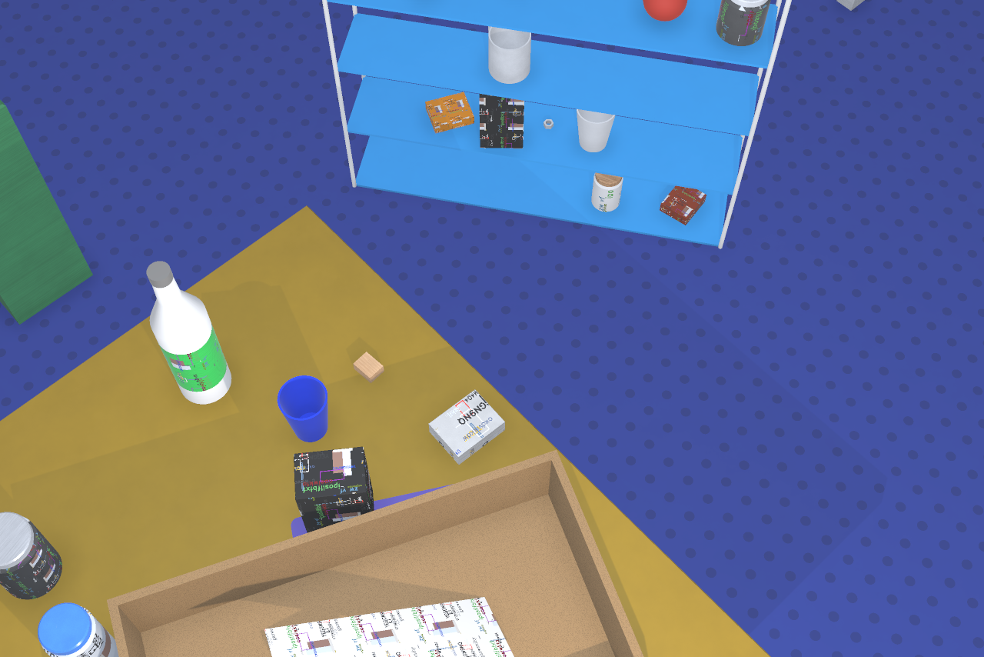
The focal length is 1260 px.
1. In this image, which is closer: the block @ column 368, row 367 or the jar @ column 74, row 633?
jar
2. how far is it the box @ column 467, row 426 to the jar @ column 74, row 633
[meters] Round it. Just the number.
0.6
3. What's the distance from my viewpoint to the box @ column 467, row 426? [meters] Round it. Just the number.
1.8
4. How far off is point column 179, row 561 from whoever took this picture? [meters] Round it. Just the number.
1.7
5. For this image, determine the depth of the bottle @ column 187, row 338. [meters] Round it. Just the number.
1.7
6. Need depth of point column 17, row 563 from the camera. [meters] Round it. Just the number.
1.6
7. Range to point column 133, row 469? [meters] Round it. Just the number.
1.8
